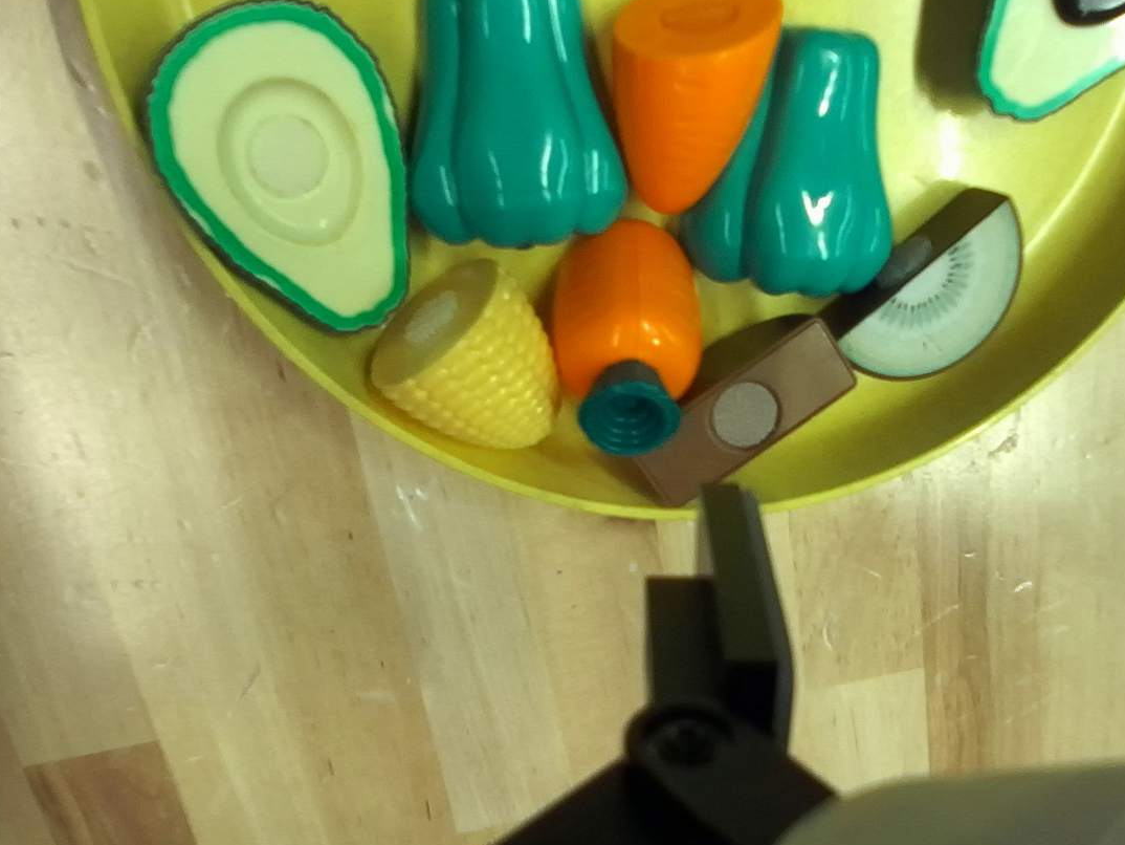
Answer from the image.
How wide is the knobbly corn, for grasping purposes (meters)?

0.042

Which is closer to the camera if you compare the plate and the carrot?

carrot

What's the distance to the kiwi wedge from the camera position (meters)?

0.256

